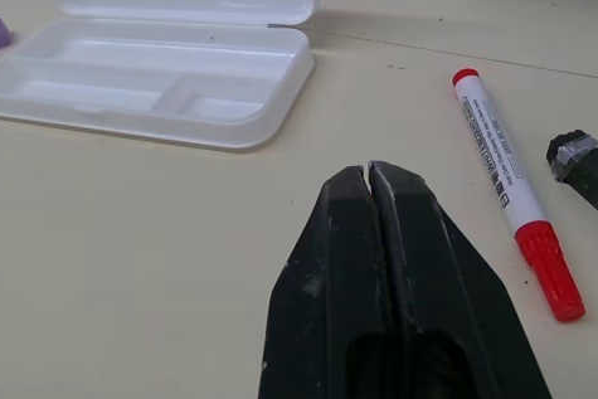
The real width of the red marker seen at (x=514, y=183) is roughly 13 millimetres.
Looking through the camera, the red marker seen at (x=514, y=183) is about 192 millimetres away.
